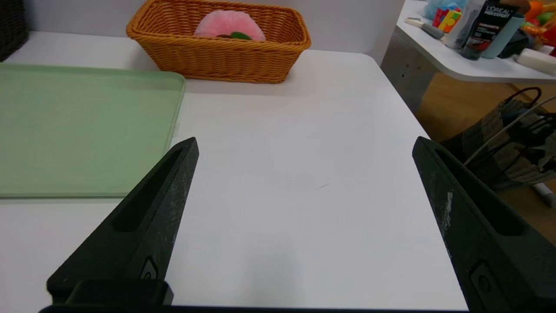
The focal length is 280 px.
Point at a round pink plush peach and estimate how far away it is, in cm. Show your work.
Pixel: (223, 22)
Edge pixels: (200, 22), (258, 26)
Apparent size = √((258 − 200)² + (26 − 22)²) = 58 px
Real size ≈ 9.5 cm
Depth = focal length × real size ÷ apparent size = 280 × 9.5 ÷ 58 = 45.9 cm
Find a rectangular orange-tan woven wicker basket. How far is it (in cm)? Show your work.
Pixel: (205, 58)
Edge pixels: (127, 33), (308, 48)
Apparent size = √((308 − 127)² + (48 − 33)²) = 182 px
Real size ≈ 27.4 cm
Depth = focal length × real size ÷ apparent size = 280 × 27.4 ÷ 182 = 42.2 cm
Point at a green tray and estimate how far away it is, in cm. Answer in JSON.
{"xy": [87, 118], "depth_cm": 39.6}
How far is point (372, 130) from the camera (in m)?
0.46
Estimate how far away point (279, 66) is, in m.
0.48
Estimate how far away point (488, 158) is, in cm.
122.9
